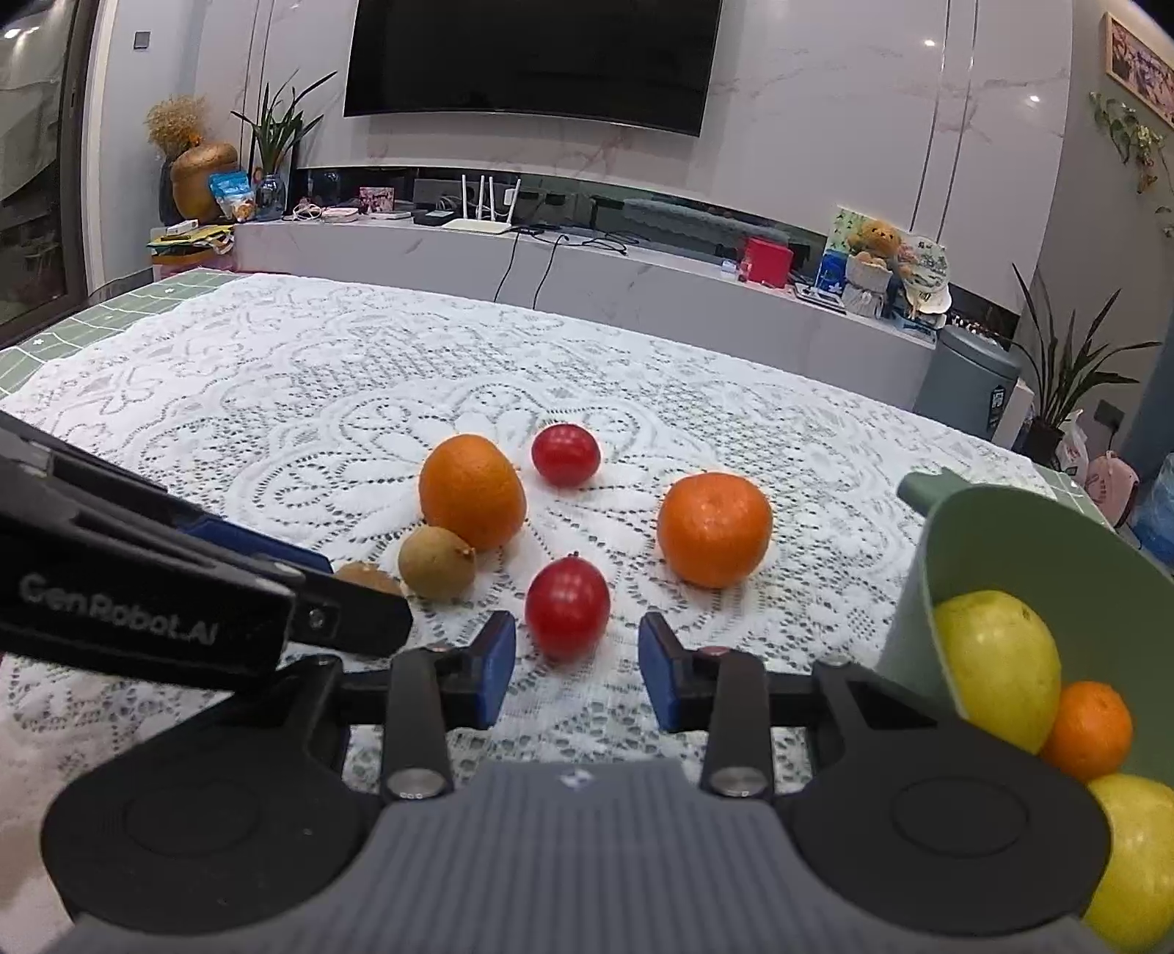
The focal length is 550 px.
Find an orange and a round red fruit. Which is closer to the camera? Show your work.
Orange: at (715, 521), depth: about 20.1 cm
Round red fruit: at (564, 452), depth: about 25.5 cm
Compare the depths: 20.1 < 25.5
Closer to the camera: orange
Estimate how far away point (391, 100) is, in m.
1.426
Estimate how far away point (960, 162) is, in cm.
116.6
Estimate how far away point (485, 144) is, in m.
1.540
